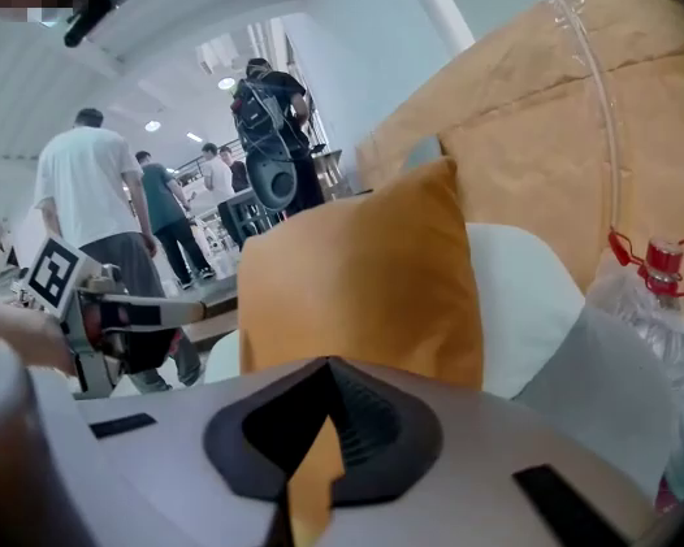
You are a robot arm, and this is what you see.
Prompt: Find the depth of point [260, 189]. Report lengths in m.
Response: 1.085 m.

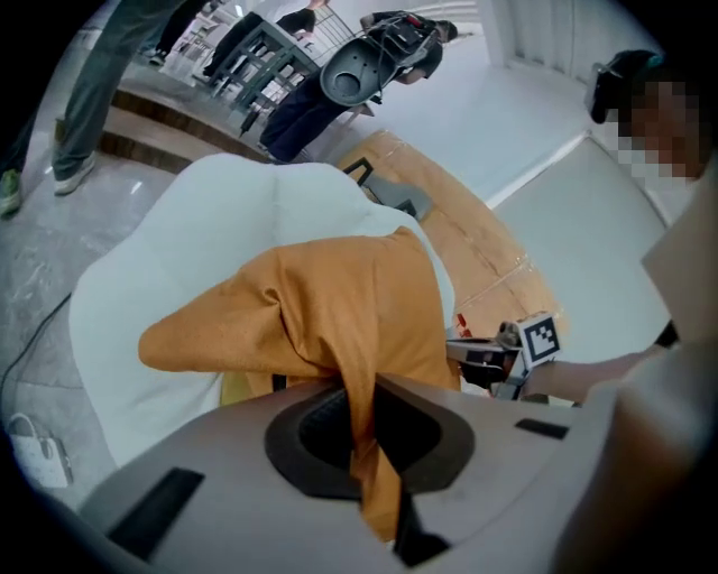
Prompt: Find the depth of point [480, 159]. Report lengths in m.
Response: 0.836 m.

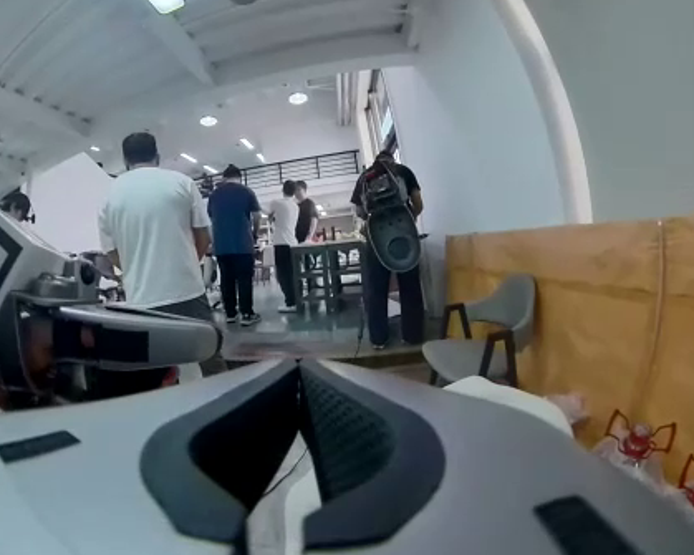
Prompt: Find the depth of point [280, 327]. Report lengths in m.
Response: 2.440 m.

